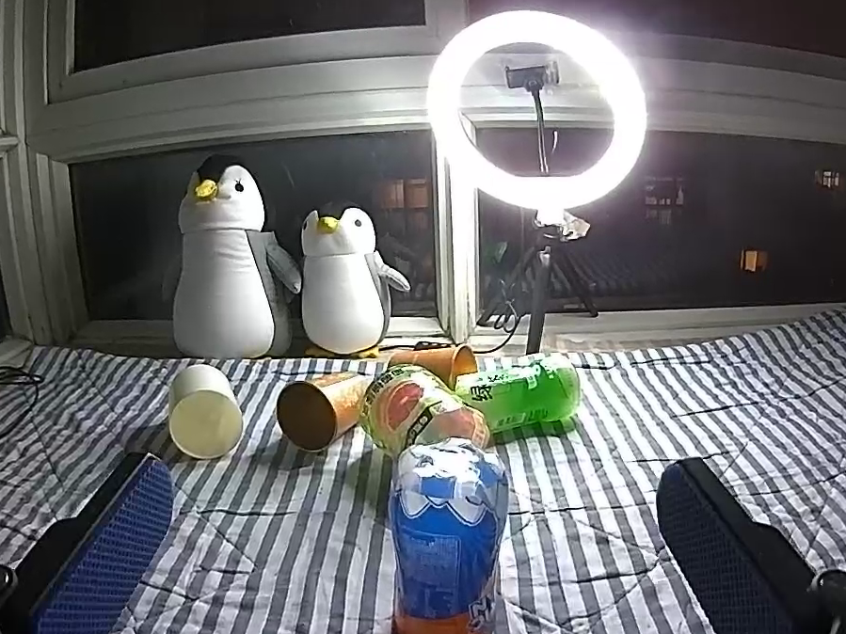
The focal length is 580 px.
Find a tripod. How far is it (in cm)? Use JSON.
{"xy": [548, 246], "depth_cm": 76.7}
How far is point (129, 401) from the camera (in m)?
0.654
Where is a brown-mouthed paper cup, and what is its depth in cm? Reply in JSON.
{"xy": [317, 408], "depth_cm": 53.7}
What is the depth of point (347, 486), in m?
0.488
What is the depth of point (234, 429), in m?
0.539
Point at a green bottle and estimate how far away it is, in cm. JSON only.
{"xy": [542, 391], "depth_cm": 55.6}
